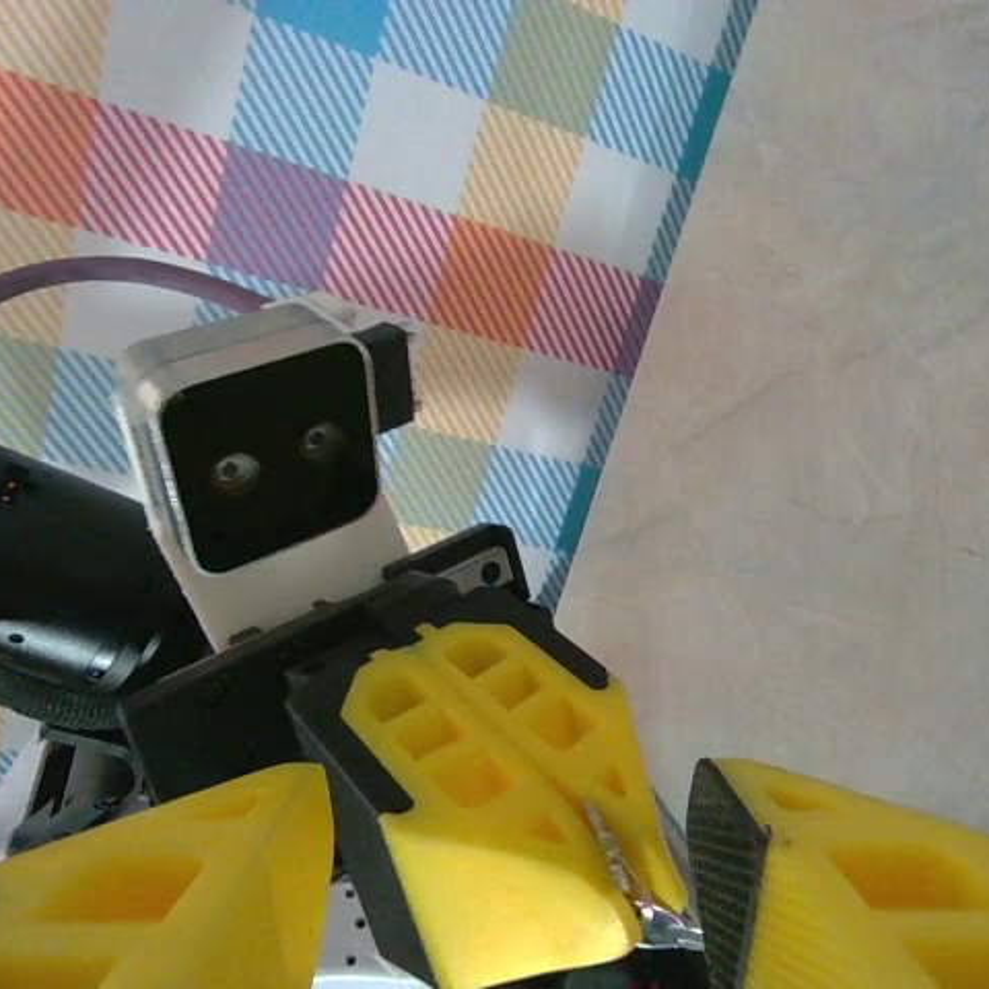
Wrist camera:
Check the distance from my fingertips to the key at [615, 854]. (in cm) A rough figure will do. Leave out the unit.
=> 3
